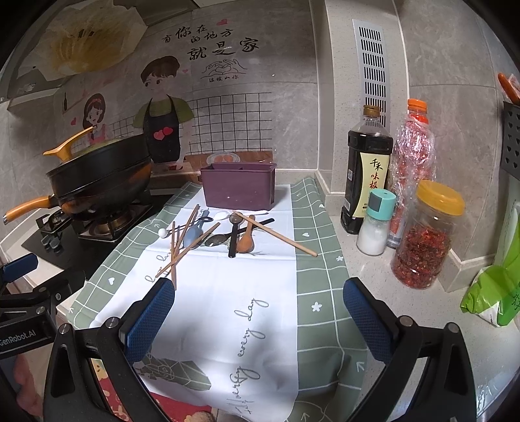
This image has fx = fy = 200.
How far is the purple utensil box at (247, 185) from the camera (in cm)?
51.9
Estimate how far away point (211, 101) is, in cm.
54.8
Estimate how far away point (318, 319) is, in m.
0.223
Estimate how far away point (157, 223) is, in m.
0.447
